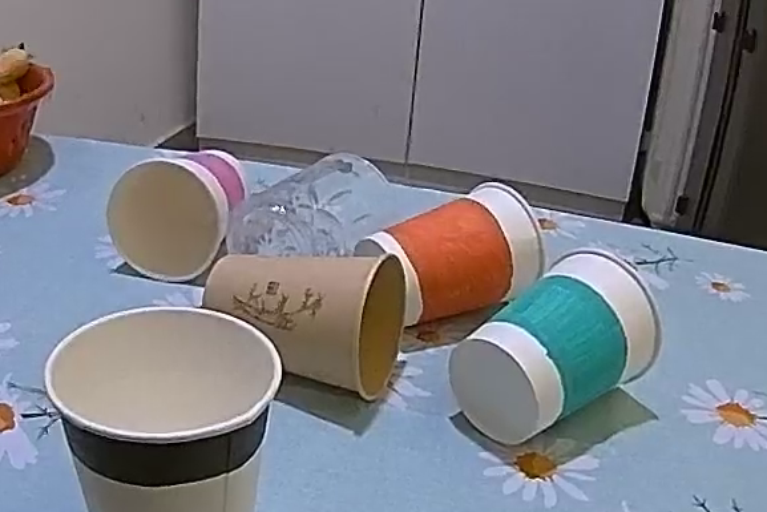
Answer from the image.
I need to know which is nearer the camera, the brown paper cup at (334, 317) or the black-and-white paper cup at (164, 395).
The black-and-white paper cup.
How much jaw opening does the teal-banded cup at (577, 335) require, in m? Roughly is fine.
Approx. 0.06 m.
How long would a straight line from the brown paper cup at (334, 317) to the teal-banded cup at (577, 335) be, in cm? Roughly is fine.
Approx. 11 cm.
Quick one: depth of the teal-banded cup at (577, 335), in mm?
Approx. 360 mm.
